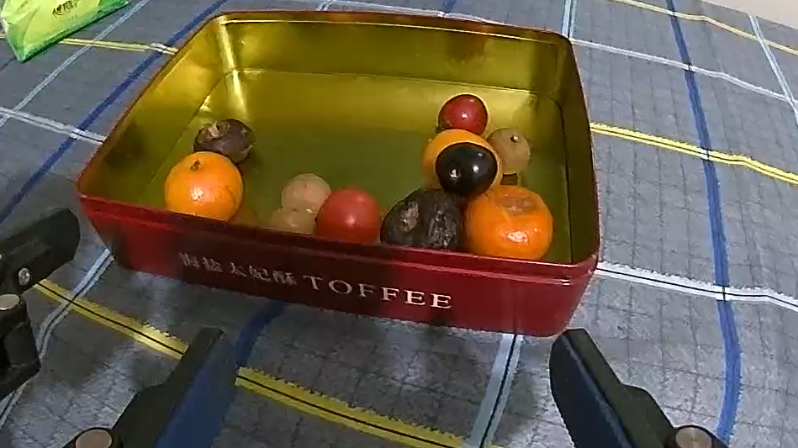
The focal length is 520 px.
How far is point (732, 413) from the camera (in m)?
0.178
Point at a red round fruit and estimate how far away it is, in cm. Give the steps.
Position in the image: (351, 215)
Endpoints: (320, 210), (380, 219)
Apparent size = sqrt((380 - 320)^2 + (219 - 210)^2) = 61 px
True size ≈ 2.8 cm
Distance from the camera = focal length * true size / apparent size = 520 * 2.8 / 61 = 23.9 cm
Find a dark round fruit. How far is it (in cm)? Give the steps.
Position in the image: (467, 170)
Endpoints: (438, 180), (495, 157)
Apparent size = sqrt((495 - 438)^2 + (180 - 157)^2) = 61 px
True size ≈ 2.7 cm
Distance from the camera = focal length * true size / apparent size = 520 * 2.7 / 61 = 23.0 cm
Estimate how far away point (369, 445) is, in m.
0.182
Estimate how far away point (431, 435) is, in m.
0.184
